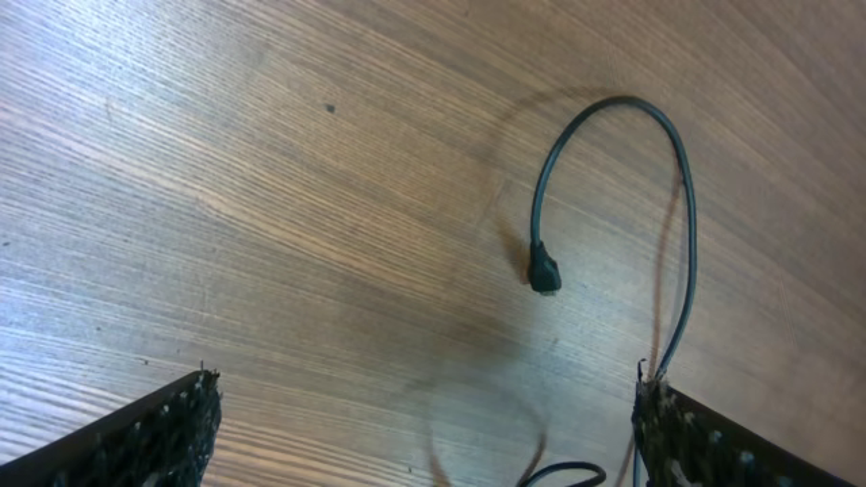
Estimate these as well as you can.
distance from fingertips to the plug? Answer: 24.0 centimetres
